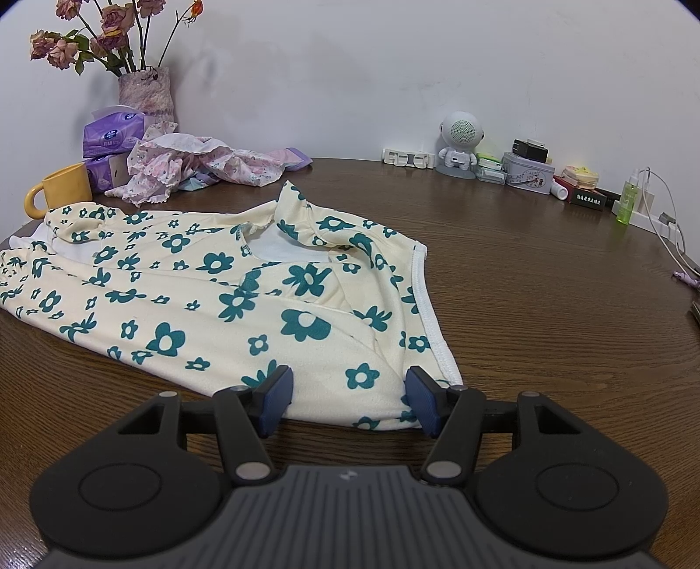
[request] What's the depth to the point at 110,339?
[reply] About 6.9 inches.
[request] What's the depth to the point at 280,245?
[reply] About 11.4 inches.
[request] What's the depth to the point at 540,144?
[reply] About 21.9 inches.
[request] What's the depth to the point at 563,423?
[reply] About 2.6 inches.
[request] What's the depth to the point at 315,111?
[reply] About 24.1 inches.
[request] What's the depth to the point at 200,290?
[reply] About 8.6 inches.
